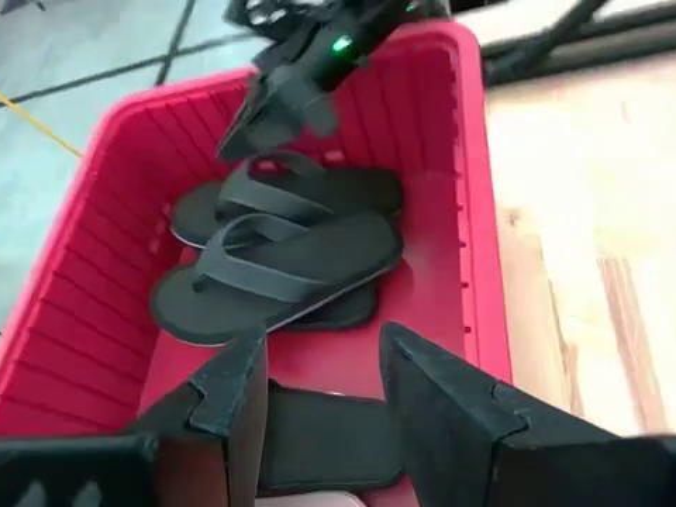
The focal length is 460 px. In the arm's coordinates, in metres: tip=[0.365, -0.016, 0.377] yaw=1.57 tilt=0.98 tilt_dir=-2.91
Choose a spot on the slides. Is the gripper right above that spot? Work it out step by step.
Slides: pixel (278, 275)
Spot straight below the gripper: (432, 502)
Offset right in the image ≈ -0.109 m
Offset up in the image ≈ 0.202 m
Image right, in the arm's axes = (cos(yaw), sin(yaw)) = (cos(1.57), sin(1.57)) = (0.001, 1.000)
Image up, in the arm's axes = (-sin(yaw), cos(yaw)) = (-1.000, 0.001)
Move = offset right · image right + offset up · image up = -0.109 · (0.001, 1.000) + 0.202 · (-1.000, 0.001) = (-0.202, -0.109) m
Goal = tip + move = (0.365, -0.016) + (-0.202, -0.109) = (0.163, -0.125) m
Distance to move = √((-0.202)² + (-0.109)²) = 0.230 m
Lined up (within 0.02 m)? 0.230 ≥ 0.02, so no
